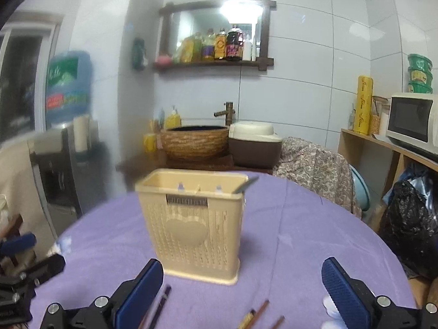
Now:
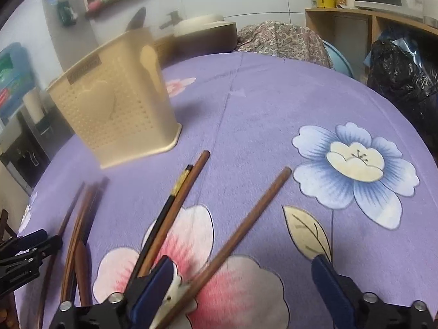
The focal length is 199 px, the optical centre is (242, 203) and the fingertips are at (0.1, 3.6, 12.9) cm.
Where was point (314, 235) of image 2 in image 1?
out of view
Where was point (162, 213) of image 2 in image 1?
out of view
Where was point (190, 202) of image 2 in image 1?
out of view
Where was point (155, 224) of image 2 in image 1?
out of view
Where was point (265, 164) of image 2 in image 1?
[303, 317]
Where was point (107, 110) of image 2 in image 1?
[193, 242]
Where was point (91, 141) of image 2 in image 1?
[163, 251]
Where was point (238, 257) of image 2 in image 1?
out of view
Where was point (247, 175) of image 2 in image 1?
[291, 324]
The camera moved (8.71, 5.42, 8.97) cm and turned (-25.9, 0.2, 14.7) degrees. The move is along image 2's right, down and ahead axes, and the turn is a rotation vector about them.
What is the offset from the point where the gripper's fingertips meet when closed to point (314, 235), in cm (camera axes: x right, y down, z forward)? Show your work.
Match in image 1: out of view, so can't triangulate
Depth ~ 13.7 cm
Right of the camera ~ 5.2 cm
Down from the camera ~ 2.4 cm
Offset = (right, down, depth) - fingertips = (5.2, 2.4, 13.7) - (0.1, 3.6, 12.9) = (5.1, -1.2, 0.8) cm
Would closing now pinch that exact spot? no
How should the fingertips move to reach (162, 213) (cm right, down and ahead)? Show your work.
Match in image 1: out of view, so can't triangulate
Depth ~ 16.3 cm
Right of the camera ~ -6.9 cm
Down from the camera ~ 0.9 cm
Offset = (right, down, depth) - fingertips = (-6.9, 0.9, 16.3) - (0.1, 3.6, 12.9) = (-7.0, -2.7, 3.4) cm
Would closing now pinch that exact spot? no
